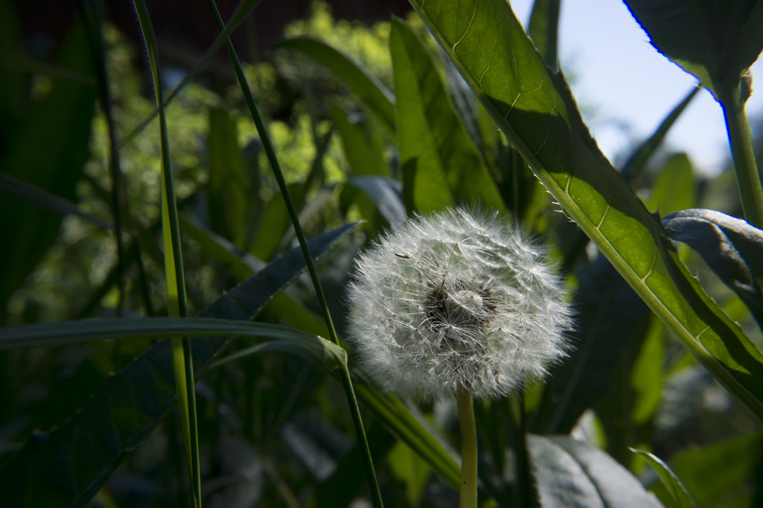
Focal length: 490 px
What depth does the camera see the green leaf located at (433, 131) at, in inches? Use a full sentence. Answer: From the lens, the green leaf located at (433, 131) is about 5.1 inches away.
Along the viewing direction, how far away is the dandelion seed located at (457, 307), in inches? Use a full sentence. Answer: The distance from the camera to the dandelion seed located at (457, 307) is 3.9 inches.
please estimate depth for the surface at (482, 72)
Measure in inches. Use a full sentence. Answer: The depth of the surface at (482, 72) is 3.4 inches.
